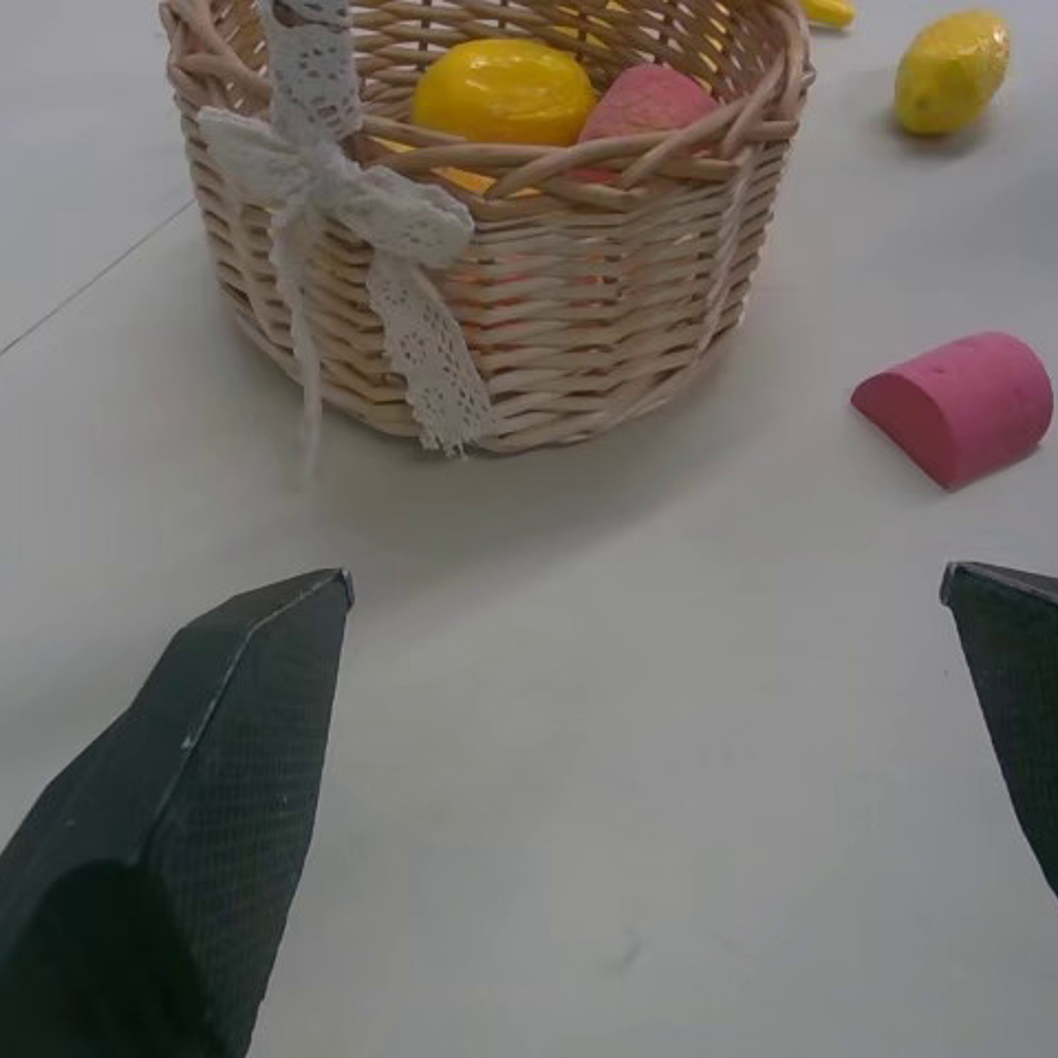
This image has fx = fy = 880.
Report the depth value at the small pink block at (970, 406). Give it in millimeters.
Around 282 millimeters.
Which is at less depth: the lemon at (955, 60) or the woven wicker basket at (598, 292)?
The woven wicker basket, by the look of it.
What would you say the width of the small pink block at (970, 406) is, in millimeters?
Maybe 53 millimeters.
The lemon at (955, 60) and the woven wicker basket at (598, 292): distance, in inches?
About 12 inches.
